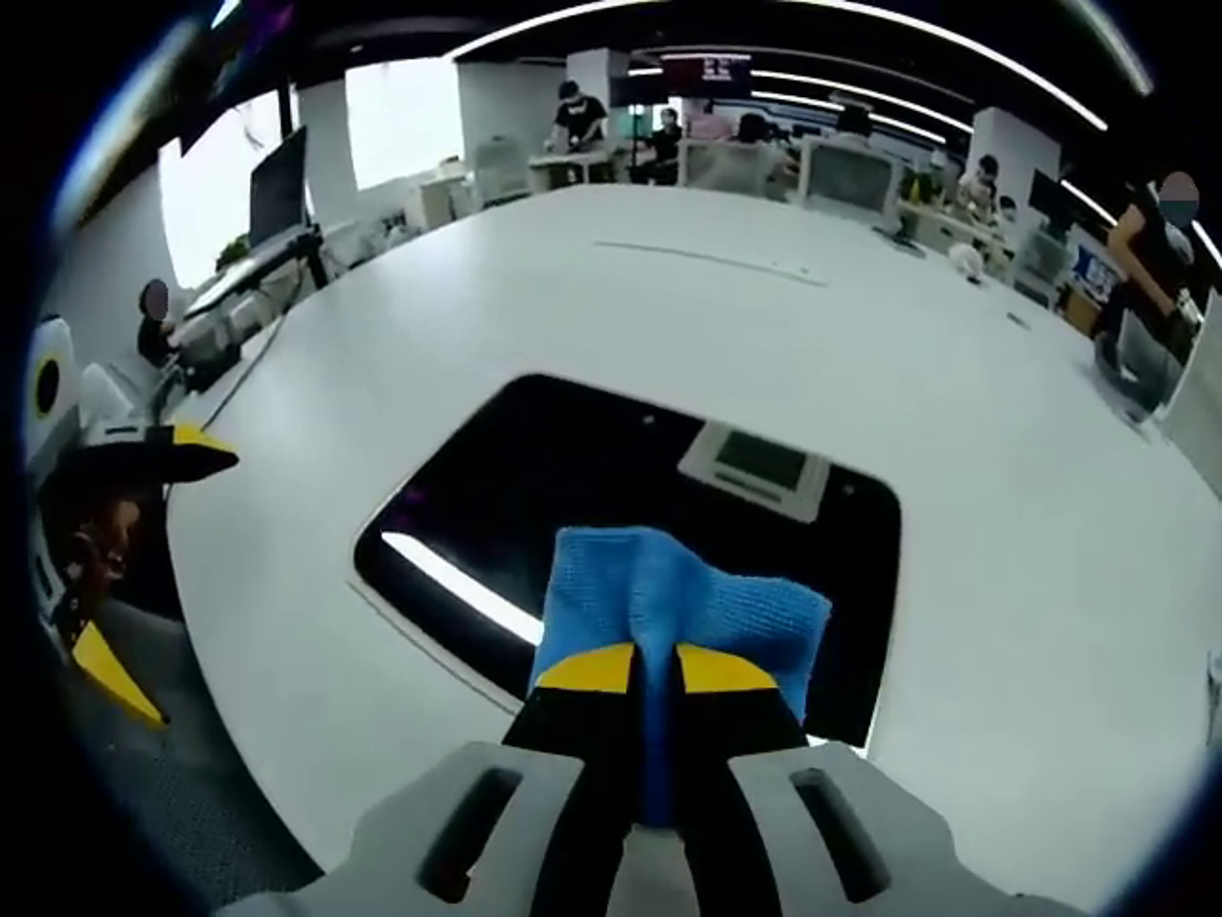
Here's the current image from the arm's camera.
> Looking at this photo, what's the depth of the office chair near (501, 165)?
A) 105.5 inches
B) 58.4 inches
A
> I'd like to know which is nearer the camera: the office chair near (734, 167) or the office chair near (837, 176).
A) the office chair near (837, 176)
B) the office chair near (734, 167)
A
